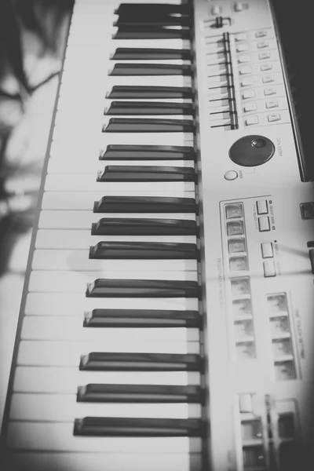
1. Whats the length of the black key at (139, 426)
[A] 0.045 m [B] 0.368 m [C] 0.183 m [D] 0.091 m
D
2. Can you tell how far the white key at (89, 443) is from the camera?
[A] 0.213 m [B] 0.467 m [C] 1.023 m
B
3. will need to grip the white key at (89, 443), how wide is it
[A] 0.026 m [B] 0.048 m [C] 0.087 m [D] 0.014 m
A
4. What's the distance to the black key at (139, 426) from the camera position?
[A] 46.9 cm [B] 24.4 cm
A
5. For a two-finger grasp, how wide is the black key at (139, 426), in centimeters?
1.2 cm.
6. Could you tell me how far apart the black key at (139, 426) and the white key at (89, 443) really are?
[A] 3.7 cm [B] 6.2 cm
A
